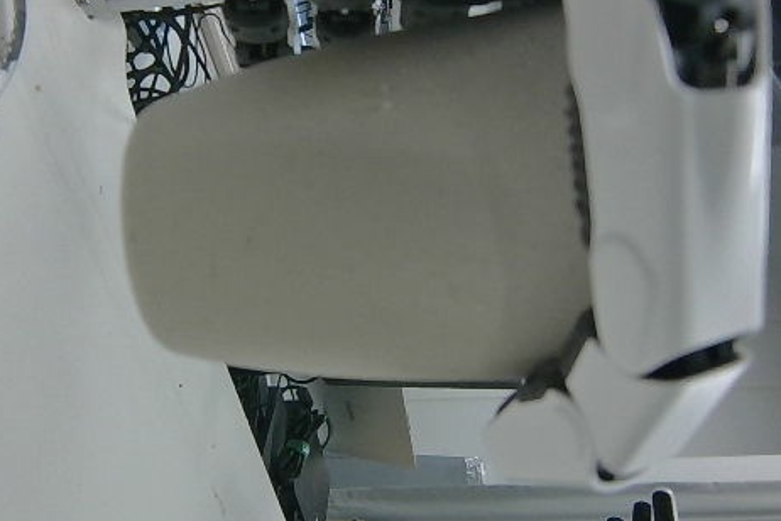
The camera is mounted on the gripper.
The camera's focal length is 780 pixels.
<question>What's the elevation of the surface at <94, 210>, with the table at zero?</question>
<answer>Approximately 0.0 cm</answer>
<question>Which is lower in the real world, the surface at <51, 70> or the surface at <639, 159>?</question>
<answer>The surface at <51, 70></answer>
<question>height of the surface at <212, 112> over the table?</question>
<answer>Approximately 24.2 cm</answer>
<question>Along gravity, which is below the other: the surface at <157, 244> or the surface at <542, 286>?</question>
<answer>The surface at <157, 244></answer>
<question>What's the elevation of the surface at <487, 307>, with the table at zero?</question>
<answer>Approximately 28.2 cm</answer>
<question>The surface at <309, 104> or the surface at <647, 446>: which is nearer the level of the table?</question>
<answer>The surface at <309, 104></answer>
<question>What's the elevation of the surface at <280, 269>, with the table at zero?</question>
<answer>Approximately 25.3 cm</answer>
